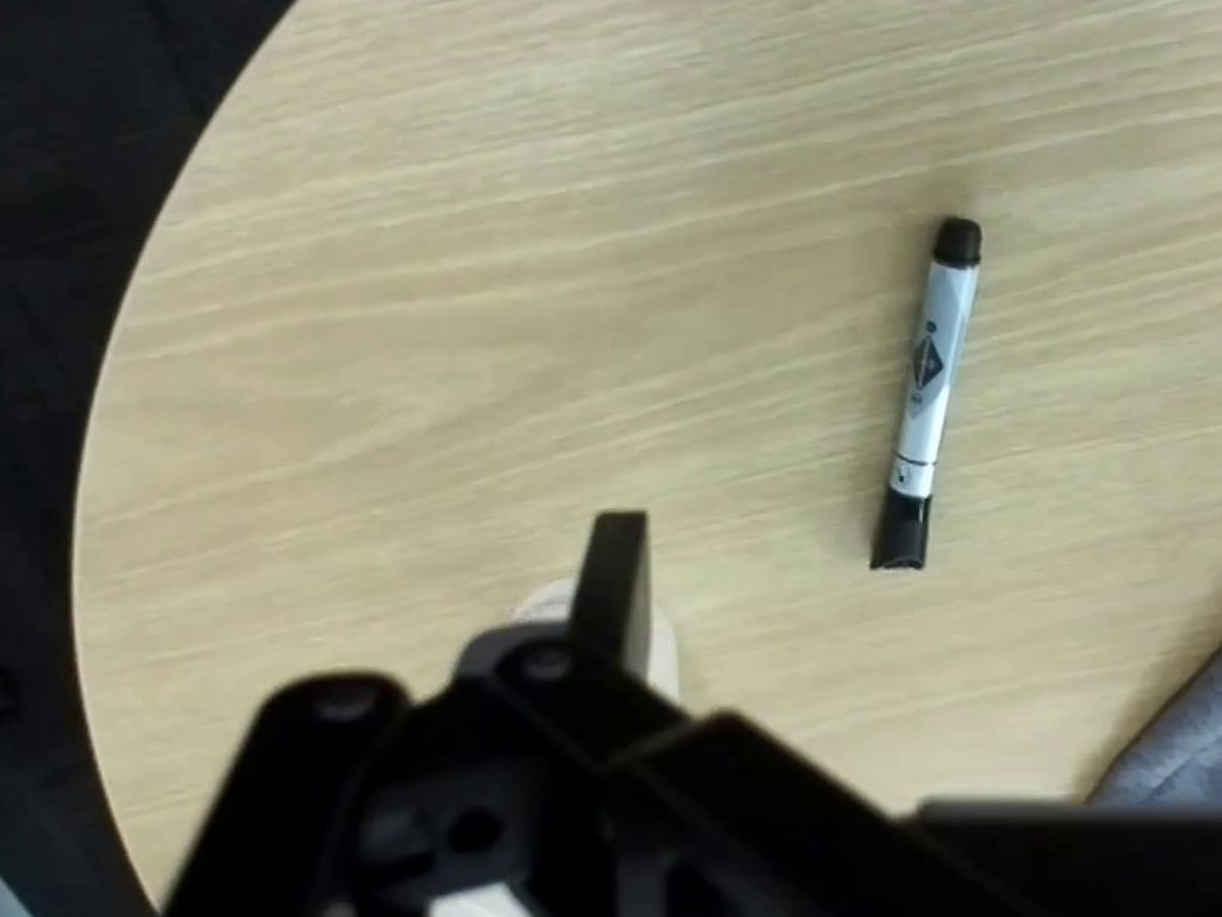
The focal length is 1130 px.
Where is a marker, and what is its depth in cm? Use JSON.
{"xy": [955, 249], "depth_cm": 36.5}
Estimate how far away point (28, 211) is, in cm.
113.0
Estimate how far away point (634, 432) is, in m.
0.410
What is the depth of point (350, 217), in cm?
37.5
